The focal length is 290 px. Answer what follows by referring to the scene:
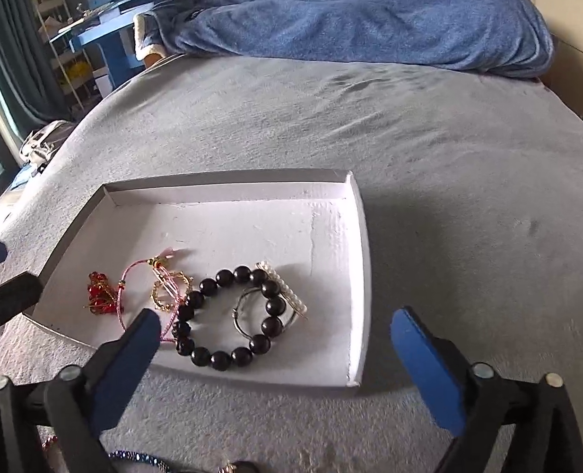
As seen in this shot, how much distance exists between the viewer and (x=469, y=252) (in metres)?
0.231

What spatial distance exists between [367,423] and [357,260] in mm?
116

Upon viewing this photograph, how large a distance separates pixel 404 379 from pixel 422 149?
29.5 centimetres

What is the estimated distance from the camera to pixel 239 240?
0.863 ft

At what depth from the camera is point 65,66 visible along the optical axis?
4.255 feet

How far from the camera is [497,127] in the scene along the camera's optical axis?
0.391 m

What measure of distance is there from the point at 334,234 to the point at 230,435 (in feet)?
0.597

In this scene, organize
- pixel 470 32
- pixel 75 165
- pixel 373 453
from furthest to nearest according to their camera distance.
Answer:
1. pixel 470 32
2. pixel 75 165
3. pixel 373 453

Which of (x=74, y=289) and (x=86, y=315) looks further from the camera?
(x=74, y=289)

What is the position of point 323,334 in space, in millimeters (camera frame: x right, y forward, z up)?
(23, 197, -69)

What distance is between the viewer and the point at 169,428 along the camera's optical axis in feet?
0.507

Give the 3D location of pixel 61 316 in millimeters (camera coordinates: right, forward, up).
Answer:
(-226, 215, -81)

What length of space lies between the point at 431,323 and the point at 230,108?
1.526ft

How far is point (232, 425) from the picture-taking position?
0.157 metres

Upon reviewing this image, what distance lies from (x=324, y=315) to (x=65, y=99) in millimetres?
2259

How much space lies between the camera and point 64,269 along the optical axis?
9.31 inches

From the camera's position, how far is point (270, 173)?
27.4cm

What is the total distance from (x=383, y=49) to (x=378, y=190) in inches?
24.72

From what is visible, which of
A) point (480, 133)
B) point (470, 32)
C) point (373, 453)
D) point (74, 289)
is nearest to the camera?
point (373, 453)

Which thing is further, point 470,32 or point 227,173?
point 470,32

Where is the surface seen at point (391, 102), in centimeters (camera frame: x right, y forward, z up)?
(17.8, 45.2, 23.3)

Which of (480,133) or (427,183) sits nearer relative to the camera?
(427,183)

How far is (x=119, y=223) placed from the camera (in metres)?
0.297
